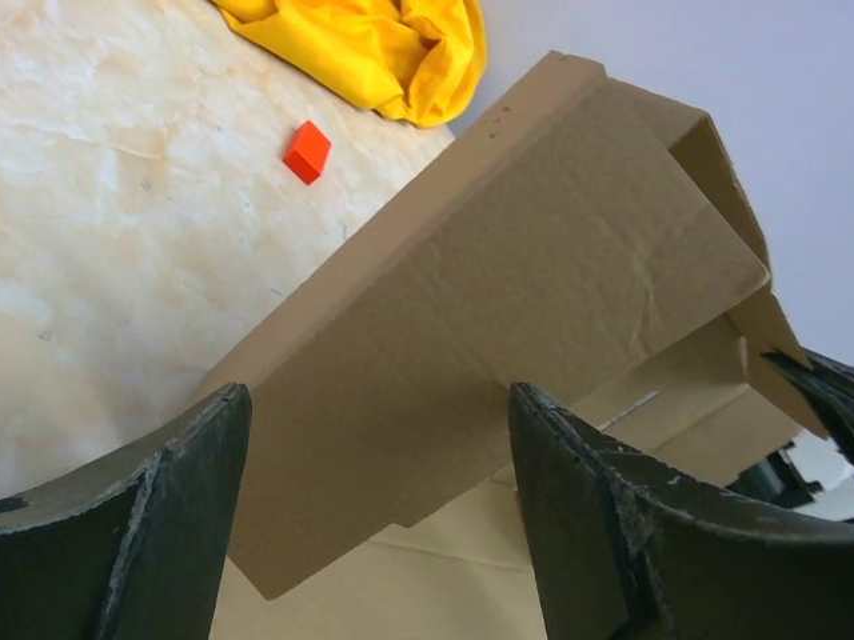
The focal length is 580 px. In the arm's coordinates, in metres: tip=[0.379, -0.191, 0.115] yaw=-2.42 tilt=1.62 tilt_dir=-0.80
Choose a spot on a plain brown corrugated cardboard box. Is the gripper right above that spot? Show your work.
Plain brown corrugated cardboard box: pixel (565, 247)
Spot straight below the gripper: (340, 417)
Gap right in the picture ≈ 0.010 m
Gap up in the picture ≈ 0.019 m
Picture right, in the arm's axes = (cos(yaw), sin(yaw)) = (cos(-2.42), sin(-2.42)) = (-0.751, -0.661)
Picture up, in the arm's axes = (-sin(yaw), cos(yaw)) = (0.661, -0.751)
Move = gap right · picture right + gap up · picture up = 0.010 · (-0.751, -0.661) + 0.019 · (0.661, -0.751) = (0.005, -0.021) m
Target = tip + move = (0.379, -0.191) + (0.005, -0.021) = (0.384, -0.212) m
Distance to move = √(0.005² + (-0.021)²) = 0.022 m
Lined up (within 0.02 m)? 0.022 ≥ 0.02, so no
